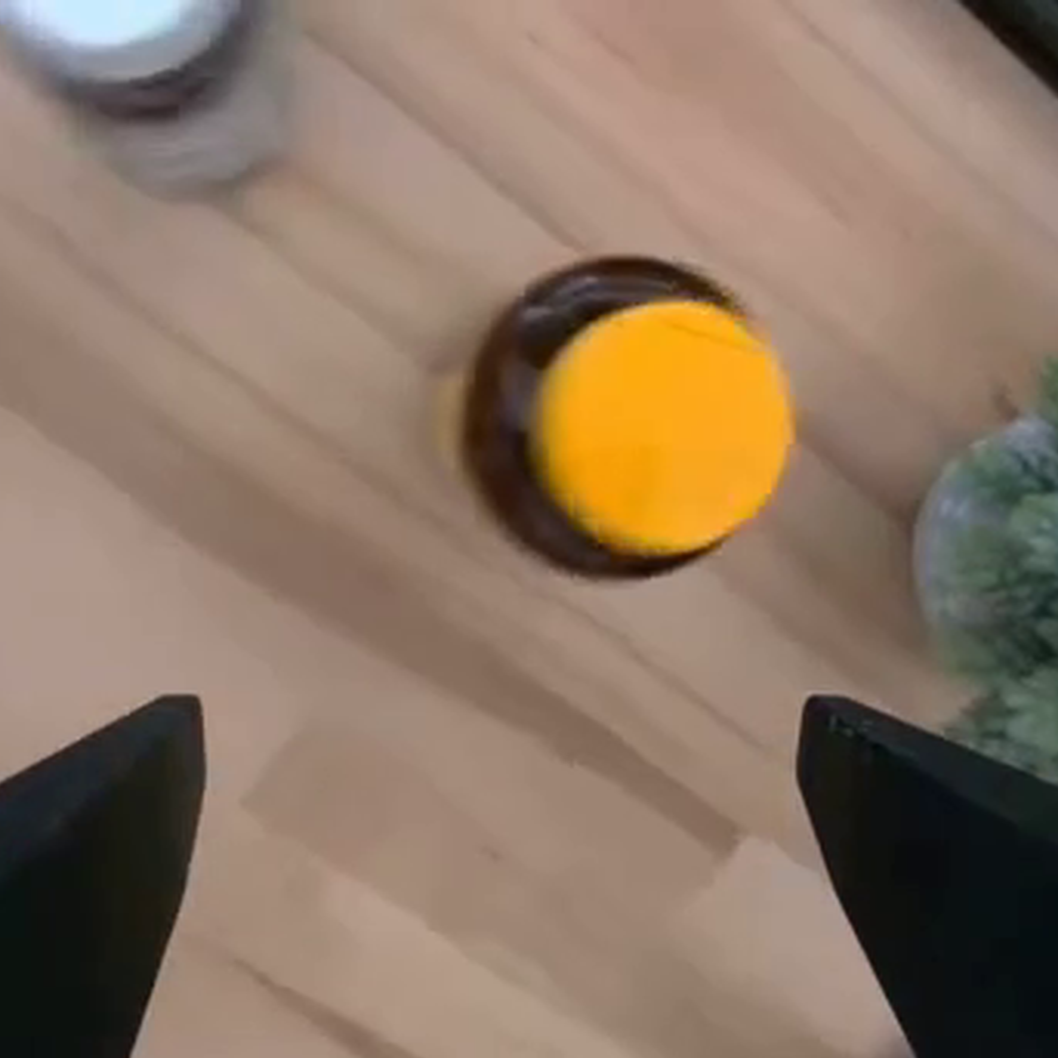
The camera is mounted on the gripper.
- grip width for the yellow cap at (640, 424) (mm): 49
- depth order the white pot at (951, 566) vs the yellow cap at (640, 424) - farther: white pot
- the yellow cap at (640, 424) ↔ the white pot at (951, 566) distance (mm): 128
